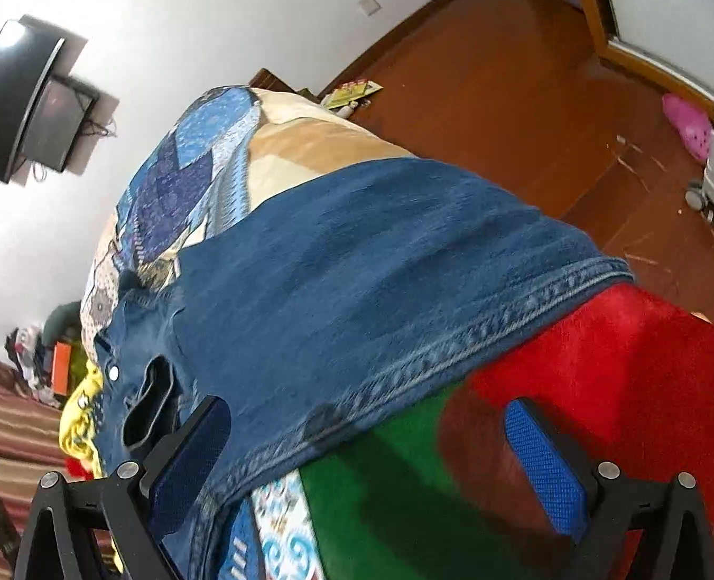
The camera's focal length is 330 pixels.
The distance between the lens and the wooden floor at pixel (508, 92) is 791 mm.
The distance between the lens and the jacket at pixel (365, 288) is 152 mm.
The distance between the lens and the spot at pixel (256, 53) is 1101 mm.
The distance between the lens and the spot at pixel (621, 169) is 526 mm.
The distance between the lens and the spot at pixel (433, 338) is 123 mm.
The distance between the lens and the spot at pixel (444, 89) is 958 mm.
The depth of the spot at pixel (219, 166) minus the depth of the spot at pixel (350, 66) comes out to -811 mm.
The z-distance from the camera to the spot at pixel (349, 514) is 107 mm.
